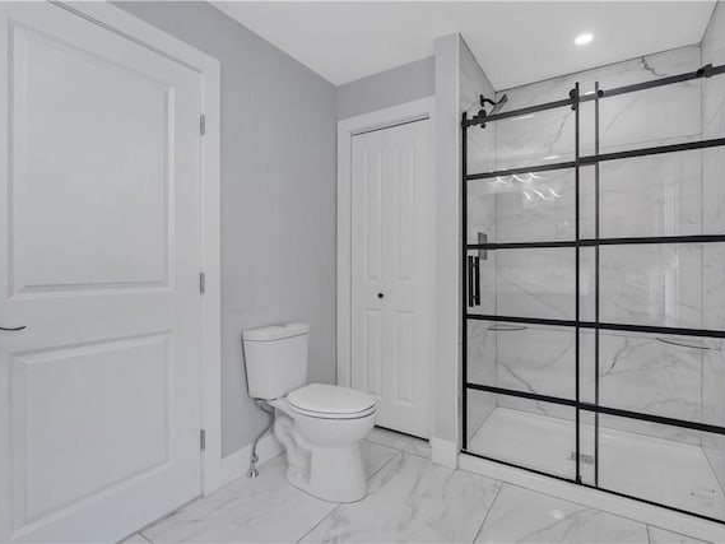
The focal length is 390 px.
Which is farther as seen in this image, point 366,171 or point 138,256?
point 366,171

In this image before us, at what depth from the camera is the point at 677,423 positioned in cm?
162

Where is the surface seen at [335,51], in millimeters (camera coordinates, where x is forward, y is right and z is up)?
(2310, -156, 1291)

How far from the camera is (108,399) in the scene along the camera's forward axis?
1548 millimetres

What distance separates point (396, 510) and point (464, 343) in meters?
0.89

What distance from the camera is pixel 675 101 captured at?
191cm

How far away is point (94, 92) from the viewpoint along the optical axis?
149 centimetres

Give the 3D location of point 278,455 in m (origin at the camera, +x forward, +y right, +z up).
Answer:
(2.27, -0.48, -1.05)

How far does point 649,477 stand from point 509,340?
950 mm

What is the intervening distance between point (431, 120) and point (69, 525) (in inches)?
98.6

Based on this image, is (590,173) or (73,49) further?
(590,173)

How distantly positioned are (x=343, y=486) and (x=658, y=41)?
2873 mm

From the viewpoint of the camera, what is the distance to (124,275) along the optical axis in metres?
1.59

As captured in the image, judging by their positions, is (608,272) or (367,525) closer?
(367,525)

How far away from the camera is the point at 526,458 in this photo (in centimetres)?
207

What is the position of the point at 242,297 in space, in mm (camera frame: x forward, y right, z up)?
(2053, -619, -132)

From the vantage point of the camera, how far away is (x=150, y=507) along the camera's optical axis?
1.67m

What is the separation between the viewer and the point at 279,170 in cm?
227

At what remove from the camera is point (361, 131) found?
2.64 metres

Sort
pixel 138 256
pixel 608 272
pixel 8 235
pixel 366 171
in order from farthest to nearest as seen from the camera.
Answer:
pixel 366 171, pixel 608 272, pixel 138 256, pixel 8 235

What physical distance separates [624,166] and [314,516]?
226 cm

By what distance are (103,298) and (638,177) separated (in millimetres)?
2576

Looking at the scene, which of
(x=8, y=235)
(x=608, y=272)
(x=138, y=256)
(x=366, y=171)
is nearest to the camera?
(x=8, y=235)
